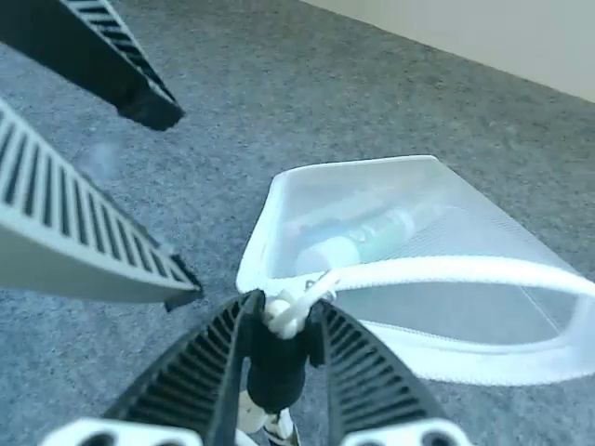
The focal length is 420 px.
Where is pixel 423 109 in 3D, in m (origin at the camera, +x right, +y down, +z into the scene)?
(0.108, -0.107, 0.394)

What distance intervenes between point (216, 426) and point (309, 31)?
49.0 centimetres

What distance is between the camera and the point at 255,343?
121mm

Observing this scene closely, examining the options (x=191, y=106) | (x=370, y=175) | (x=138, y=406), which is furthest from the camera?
(x=191, y=106)

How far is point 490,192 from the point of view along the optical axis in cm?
32.4

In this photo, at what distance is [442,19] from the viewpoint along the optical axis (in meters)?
0.446

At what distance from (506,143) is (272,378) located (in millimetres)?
319

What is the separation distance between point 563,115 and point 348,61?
8.48 inches

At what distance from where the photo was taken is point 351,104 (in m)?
0.398

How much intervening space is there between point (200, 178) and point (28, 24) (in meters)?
0.221

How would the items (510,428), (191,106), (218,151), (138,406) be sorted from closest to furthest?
(138,406)
(510,428)
(218,151)
(191,106)

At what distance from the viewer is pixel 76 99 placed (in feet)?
1.319

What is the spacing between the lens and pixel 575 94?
16.05 inches

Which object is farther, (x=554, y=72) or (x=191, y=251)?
(x=554, y=72)

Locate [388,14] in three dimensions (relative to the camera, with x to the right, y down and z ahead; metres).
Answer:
(0.091, -0.239, 0.481)

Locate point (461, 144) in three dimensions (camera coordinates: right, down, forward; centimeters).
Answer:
(13.1, -6.8, 36.1)

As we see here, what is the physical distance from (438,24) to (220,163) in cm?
28.8

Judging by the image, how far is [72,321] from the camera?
0.829ft

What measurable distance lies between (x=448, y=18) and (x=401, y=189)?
0.831 ft

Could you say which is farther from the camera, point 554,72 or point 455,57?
point 455,57

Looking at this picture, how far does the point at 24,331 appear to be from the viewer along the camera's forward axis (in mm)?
248

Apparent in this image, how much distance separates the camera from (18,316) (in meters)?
0.255

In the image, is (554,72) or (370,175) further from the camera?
(554,72)
